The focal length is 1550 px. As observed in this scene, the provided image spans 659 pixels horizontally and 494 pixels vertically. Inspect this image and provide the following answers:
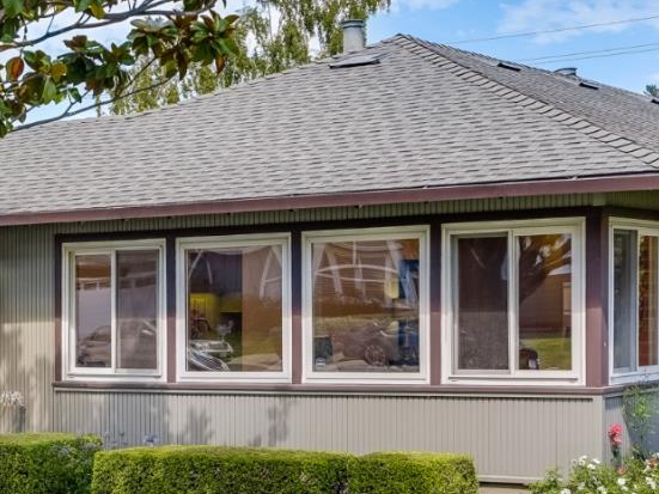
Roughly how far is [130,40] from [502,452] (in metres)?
4.73

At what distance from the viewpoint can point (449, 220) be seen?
13303 mm

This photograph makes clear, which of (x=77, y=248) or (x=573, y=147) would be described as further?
(x=77, y=248)

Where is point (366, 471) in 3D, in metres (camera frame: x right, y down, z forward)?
(0.30, 1.83, 12.50)

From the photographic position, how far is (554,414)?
12755 mm

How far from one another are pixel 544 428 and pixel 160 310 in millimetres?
4031

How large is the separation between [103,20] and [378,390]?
4625 millimetres

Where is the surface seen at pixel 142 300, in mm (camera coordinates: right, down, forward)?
(-1815, 524, 14965)

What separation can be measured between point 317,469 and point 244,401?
5.38 ft

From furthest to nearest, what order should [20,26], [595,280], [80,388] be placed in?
[80,388]
[595,280]
[20,26]

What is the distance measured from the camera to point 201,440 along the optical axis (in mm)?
14422

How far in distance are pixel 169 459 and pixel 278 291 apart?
1899 millimetres

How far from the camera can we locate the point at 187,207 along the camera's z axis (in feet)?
45.8

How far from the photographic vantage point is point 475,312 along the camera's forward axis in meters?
13.2

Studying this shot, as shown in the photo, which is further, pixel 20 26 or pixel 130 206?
pixel 130 206

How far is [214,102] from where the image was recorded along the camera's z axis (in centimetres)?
1797

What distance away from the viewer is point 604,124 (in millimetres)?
14224

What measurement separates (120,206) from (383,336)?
9.14ft

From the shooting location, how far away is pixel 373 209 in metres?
13.7

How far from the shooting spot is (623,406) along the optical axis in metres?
12.9

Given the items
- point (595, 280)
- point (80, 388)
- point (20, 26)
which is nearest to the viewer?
point (20, 26)

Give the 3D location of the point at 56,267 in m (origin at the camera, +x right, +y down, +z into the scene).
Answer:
(-2.73, 0.20, 15.40)

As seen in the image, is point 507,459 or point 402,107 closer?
point 507,459
